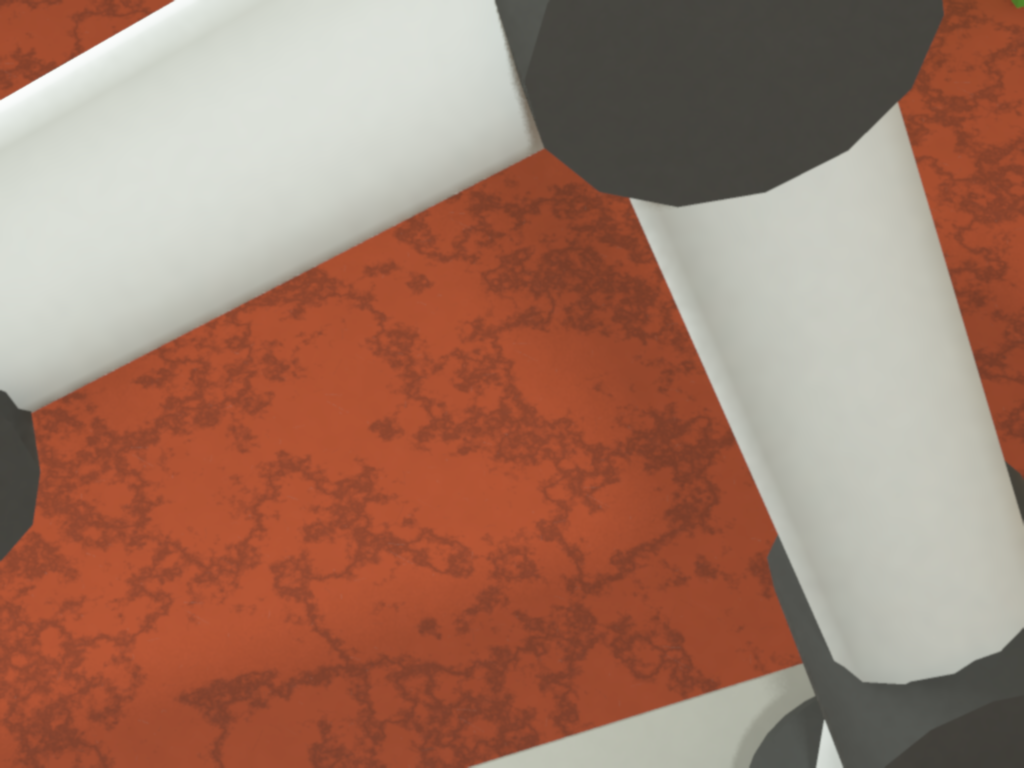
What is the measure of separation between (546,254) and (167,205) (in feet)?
4.729

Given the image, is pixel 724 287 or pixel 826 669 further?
pixel 826 669

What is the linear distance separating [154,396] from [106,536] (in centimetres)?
13.7

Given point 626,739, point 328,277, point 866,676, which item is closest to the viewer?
point 866,676

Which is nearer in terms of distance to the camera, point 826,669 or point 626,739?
point 826,669

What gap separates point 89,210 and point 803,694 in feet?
1.585

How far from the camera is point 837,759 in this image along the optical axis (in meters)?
0.861

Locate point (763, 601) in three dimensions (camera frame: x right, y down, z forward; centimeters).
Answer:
(17.9, 15.5, 179.0)

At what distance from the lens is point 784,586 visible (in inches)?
33.30

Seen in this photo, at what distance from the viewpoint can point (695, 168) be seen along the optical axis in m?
0.560

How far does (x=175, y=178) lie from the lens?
578mm

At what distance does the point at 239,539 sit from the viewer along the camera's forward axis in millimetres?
1827

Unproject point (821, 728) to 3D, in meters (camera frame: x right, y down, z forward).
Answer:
(0.115, 0.128, 0.935)

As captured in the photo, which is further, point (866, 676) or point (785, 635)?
point (785, 635)

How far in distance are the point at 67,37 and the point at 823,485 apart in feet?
5.258

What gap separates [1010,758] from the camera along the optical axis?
2.608ft

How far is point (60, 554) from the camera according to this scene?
1.818 meters

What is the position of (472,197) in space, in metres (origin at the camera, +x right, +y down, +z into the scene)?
(-0.032, -0.153, 2.059)

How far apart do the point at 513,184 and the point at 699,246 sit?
1458 millimetres

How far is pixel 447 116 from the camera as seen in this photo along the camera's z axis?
56.3 cm

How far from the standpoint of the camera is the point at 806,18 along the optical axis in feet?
1.753

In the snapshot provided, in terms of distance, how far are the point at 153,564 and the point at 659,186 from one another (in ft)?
4.250

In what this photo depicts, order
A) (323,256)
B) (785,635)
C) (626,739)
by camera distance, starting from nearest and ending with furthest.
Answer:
(323,256), (626,739), (785,635)
